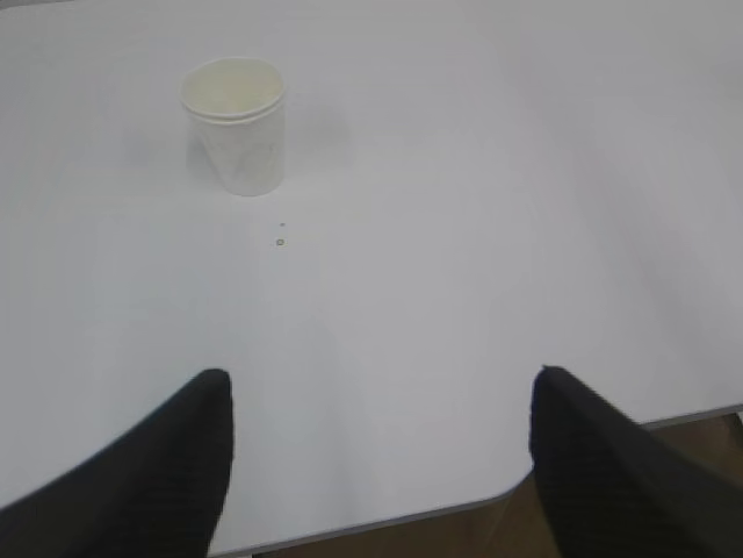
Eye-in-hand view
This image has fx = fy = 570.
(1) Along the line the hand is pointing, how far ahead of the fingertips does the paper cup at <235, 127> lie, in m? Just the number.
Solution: 0.309
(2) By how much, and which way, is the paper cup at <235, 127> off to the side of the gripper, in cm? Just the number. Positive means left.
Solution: 10.1
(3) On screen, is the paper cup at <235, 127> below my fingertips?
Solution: no
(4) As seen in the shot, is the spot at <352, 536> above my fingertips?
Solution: no
